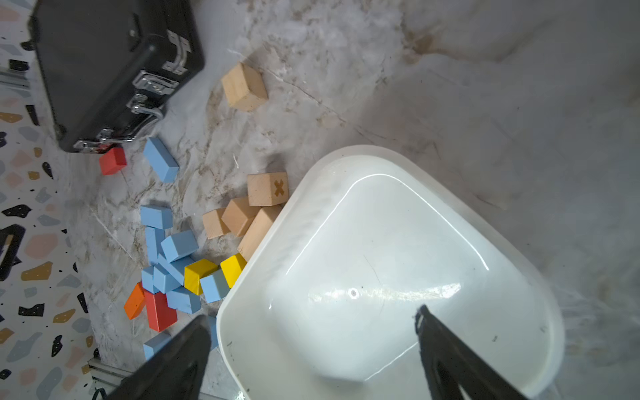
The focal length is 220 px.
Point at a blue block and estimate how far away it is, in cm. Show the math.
Position in the image: (163, 163)
Opposite edges: (147, 140), (174, 179)
Size in the image = √((174 − 147)² + (179 − 140)²) = 47 px
Physical size ≈ 6.6 cm
Depth = focal length × physical size ÷ size in the image = 220 × 6.6 ÷ 47 = 30.9 cm
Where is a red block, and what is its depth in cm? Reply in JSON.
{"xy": [163, 315], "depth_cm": 35.8}
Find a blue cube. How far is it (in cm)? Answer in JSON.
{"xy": [183, 300], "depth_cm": 33.6}
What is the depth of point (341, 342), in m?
0.234
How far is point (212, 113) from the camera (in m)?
0.279
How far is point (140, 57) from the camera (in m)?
0.232
